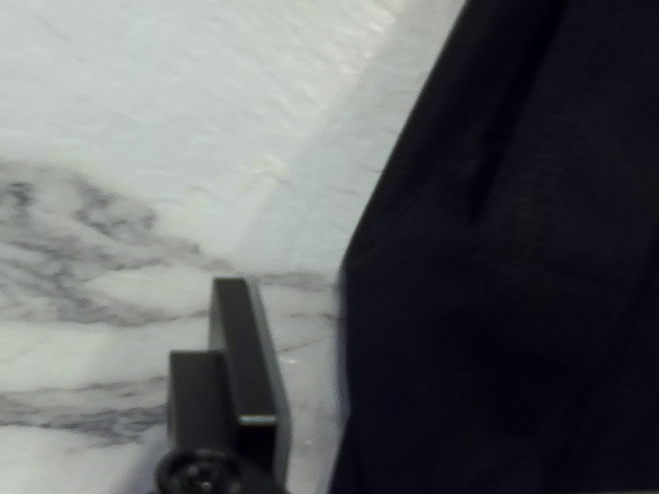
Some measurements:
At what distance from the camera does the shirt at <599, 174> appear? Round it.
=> 23 cm
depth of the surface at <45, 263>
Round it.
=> 20 cm
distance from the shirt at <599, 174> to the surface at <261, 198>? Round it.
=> 8 cm
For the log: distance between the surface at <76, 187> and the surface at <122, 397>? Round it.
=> 5 cm
